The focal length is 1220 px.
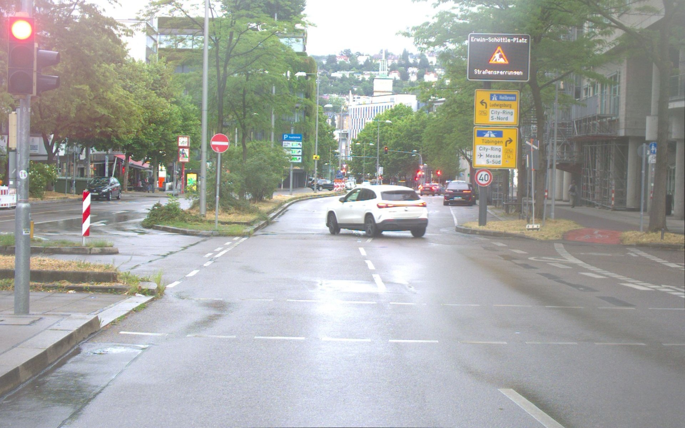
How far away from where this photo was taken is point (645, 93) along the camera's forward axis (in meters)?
65.8

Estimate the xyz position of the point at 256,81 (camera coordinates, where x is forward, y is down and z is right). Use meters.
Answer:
(56.50, -5.86, -3.86)

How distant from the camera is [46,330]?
11.8 meters

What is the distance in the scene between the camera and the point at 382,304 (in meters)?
16.4

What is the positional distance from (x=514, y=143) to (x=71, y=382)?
33081 millimetres

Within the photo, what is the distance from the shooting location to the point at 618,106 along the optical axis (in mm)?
72279

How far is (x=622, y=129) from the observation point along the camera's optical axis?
2752 inches

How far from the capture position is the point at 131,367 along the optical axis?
408 inches

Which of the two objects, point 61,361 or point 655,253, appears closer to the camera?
point 61,361

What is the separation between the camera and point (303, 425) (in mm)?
8163

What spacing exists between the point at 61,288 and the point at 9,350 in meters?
6.67

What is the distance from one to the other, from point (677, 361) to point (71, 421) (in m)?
5.93

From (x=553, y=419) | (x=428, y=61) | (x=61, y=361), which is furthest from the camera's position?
(x=428, y=61)

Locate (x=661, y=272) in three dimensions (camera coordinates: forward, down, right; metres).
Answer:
(25.13, 1.29, 6.61)

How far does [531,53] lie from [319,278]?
2228 cm

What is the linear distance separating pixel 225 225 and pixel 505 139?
32.7 feet

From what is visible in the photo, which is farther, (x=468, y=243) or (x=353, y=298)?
(x=468, y=243)

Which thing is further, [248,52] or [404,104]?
[248,52]

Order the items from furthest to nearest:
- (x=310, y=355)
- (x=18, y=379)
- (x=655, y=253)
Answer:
1. (x=655, y=253)
2. (x=310, y=355)
3. (x=18, y=379)

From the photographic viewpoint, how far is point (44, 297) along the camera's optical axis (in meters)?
16.0

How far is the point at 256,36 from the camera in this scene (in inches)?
2009

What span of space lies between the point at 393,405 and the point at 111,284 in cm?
880

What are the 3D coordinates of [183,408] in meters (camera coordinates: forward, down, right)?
(8.54, 1.38, -1.09)
